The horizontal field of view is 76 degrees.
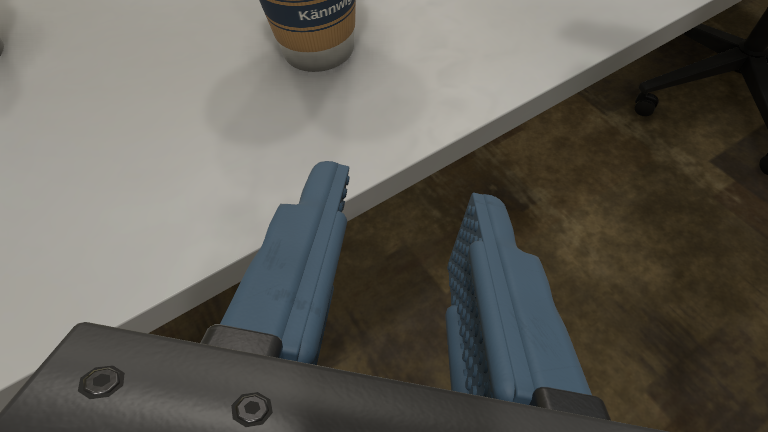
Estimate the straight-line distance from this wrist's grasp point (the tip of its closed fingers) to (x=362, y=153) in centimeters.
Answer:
20.4

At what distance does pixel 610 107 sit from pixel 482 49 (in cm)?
113.5

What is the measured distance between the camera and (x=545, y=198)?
1222mm

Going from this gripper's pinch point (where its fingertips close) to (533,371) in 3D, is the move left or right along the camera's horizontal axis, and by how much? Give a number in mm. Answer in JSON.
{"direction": "right", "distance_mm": 21}

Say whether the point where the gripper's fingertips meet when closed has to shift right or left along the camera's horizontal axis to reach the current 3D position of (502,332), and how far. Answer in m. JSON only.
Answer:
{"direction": "right", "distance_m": 0.018}

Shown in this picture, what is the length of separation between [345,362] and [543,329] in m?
0.975

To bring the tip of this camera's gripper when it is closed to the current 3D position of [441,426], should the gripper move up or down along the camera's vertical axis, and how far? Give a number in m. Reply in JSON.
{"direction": "down", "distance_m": 0.026}

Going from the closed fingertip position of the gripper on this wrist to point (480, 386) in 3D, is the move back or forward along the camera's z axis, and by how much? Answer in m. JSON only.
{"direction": "back", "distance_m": 0.051}

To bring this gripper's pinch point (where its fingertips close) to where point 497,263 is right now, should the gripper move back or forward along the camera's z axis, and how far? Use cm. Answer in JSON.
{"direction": "back", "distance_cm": 3.7}

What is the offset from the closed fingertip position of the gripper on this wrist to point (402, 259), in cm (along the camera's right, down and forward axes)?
(3.8, 10.2, 99.6)

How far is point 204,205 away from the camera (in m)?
0.333

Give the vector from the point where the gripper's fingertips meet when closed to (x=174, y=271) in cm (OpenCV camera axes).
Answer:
(-13.6, 3.4, 15.2)

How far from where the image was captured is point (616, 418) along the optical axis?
936 millimetres

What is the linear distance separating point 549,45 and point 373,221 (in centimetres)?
83.8

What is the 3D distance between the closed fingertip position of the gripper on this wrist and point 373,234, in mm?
1039

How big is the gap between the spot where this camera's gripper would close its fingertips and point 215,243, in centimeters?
19.9

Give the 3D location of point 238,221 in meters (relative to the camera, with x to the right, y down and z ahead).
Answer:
(-0.096, 0.004, 0.324)

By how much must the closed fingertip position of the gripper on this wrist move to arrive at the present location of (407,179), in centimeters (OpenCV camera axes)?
(1.2, -2.7, 20.0)

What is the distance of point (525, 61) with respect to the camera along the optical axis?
395 mm

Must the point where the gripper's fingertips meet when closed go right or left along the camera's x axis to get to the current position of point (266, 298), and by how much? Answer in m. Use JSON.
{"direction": "left", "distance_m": 0.027}
